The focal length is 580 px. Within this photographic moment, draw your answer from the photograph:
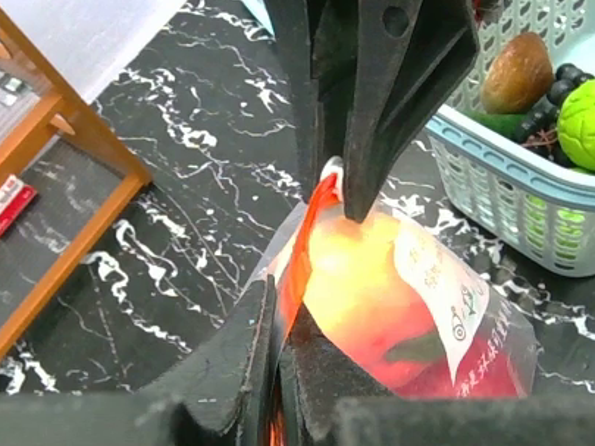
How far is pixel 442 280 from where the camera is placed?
229 mm

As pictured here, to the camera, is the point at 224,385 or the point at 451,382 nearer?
the point at 224,385

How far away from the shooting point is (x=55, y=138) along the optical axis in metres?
0.698

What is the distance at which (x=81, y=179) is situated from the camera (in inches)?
25.74

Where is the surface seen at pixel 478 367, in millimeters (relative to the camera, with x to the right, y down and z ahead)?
(71, 57, 228)

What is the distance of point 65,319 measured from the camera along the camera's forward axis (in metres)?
0.568

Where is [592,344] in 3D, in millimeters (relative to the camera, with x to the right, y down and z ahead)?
(217, 89, 426)

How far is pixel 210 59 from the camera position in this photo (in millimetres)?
689

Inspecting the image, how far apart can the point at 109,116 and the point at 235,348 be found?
2.130 feet

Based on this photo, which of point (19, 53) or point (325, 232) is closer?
point (325, 232)

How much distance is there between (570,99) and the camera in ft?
1.363

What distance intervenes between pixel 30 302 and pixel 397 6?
20.29 inches

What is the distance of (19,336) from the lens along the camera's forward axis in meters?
0.573

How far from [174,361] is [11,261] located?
0.247 metres

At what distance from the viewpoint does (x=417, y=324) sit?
0.215 metres

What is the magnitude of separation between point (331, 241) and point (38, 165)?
0.581m

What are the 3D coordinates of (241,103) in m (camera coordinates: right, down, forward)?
(-0.062, -0.133, 0.641)

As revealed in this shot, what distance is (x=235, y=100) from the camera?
0.646 m

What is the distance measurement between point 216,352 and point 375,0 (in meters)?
0.113

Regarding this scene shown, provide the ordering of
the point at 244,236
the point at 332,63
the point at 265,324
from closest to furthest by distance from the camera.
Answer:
the point at 265,324 → the point at 332,63 → the point at 244,236

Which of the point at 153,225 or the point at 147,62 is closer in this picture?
the point at 153,225

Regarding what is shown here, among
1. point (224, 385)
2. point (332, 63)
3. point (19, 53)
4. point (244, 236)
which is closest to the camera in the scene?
point (224, 385)
